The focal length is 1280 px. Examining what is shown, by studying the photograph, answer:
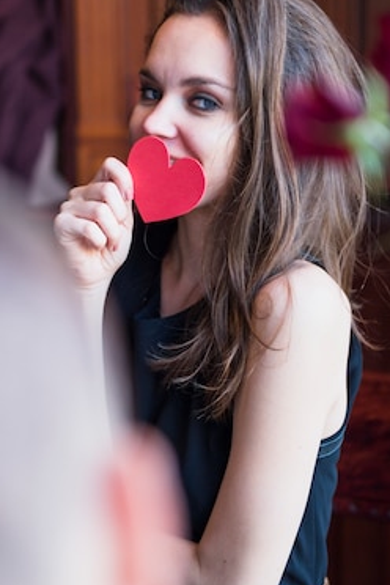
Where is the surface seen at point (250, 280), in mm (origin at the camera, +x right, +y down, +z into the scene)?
(60, -13, 1393)

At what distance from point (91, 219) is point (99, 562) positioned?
97cm

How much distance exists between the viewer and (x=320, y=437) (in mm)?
1343

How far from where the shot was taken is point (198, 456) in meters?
1.42

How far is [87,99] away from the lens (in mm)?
2388

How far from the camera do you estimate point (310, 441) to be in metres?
1.31

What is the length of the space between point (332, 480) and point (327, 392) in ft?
0.50

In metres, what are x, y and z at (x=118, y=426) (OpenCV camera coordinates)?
(-0.09, 0.15, 1.47)

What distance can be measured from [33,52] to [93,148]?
0.23 meters

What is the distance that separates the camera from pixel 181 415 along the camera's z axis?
1462 millimetres

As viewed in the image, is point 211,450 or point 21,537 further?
point 211,450

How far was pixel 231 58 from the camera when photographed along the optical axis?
1.42 meters

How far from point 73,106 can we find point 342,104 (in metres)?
1.85

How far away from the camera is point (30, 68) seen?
8.00 ft

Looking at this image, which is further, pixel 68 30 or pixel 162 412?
pixel 68 30

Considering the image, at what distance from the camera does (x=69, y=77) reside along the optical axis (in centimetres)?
242

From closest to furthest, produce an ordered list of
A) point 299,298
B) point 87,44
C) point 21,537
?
point 21,537, point 299,298, point 87,44

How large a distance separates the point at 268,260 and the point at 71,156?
3.69 ft

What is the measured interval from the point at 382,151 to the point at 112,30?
1786 mm

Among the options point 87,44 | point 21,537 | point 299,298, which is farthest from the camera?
point 87,44

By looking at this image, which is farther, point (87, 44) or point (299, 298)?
point (87, 44)

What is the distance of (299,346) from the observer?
132cm

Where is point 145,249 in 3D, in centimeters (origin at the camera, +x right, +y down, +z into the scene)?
(-6, -5, 162)
